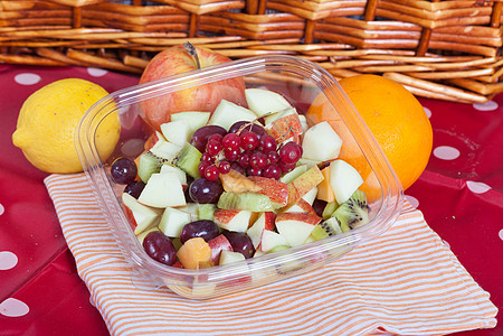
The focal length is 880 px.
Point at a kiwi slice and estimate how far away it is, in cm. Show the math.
Pixel: (343, 217)
Edges: (312, 238), (366, 202)
Size in pixels = √((366 - 312)² + (238 - 202)²) = 65 px
Physical size ≈ 3.8 cm
Distance from the camera = focal length × physical size / size in pixels = 880 × 3.8 / 65 = 51.4 cm
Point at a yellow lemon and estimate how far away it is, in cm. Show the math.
Pixel: (62, 124)
Edges: (21, 149), (107, 93)
Size in pixels = √((107 - 21)² + (149 - 93)²) = 103 px
Physical size ≈ 6.7 cm
Distance from the camera = focal length × physical size / size in pixels = 880 × 6.7 / 103 = 57.2 cm
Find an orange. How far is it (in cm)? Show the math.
Pixel: (383, 126)
Edges: (339, 83), (425, 167)
Size in pixels = √((425 - 339)² + (167 - 83)²) = 120 px
Physical size ≈ 7.8 cm
Distance from the camera = focal length × physical size / size in pixels = 880 × 7.8 / 120 = 57.2 cm
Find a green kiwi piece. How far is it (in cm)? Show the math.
Pixel: (245, 202)
Edges: (218, 199), (272, 204)
Size in pixels = √((272 - 218)² + (204 - 199)²) = 54 px
Physical size ≈ 3.1 cm
Distance from the camera = focal length × physical size / size in pixels = 880 × 3.1 / 54 = 50.5 cm
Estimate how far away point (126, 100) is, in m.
0.58
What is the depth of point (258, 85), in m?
0.60
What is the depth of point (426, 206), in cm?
59.7
